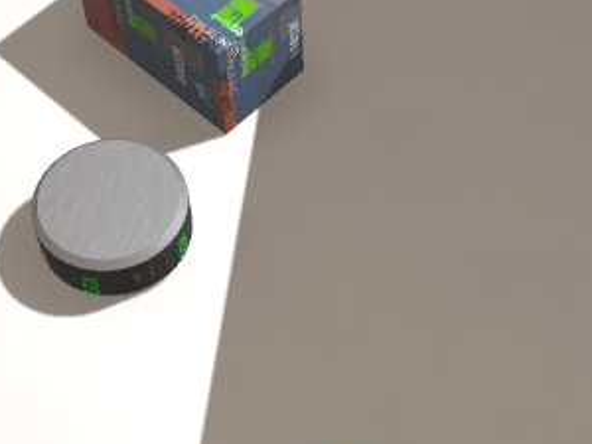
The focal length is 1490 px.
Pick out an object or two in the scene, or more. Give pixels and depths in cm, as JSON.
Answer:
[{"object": "can", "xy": [113, 216], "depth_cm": 78.9}, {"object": "box", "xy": [190, 6], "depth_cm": 81.6}]

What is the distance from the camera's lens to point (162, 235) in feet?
2.566

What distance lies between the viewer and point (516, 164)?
0.843m

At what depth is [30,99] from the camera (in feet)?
2.879

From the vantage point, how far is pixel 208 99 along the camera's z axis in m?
0.845

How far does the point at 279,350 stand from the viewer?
78.3 cm

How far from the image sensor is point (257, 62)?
835 millimetres

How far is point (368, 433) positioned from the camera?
0.756m

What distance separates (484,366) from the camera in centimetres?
77.5
